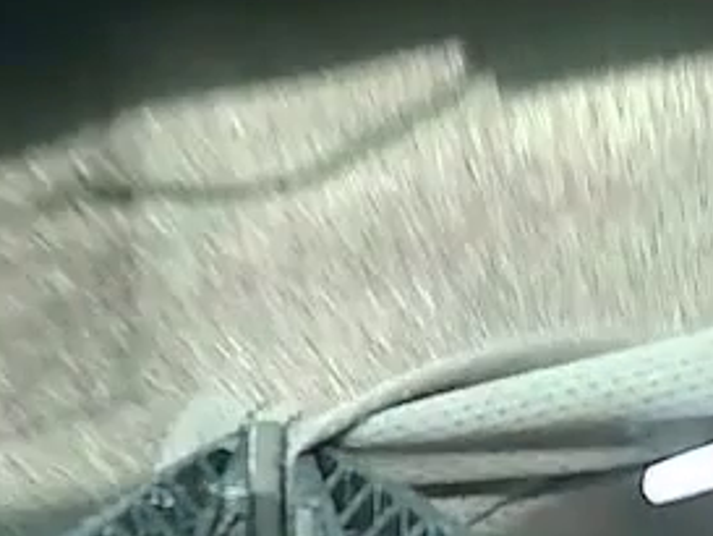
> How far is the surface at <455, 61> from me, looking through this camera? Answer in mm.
Around 240 mm.
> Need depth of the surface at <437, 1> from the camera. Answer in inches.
Around 9.5 in.
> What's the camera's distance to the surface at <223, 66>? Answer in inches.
Around 9.8 in.
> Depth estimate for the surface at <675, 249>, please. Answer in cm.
Around 22.7 cm.
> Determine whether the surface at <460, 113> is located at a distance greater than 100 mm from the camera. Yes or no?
Yes.
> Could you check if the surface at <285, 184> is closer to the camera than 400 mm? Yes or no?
Yes.
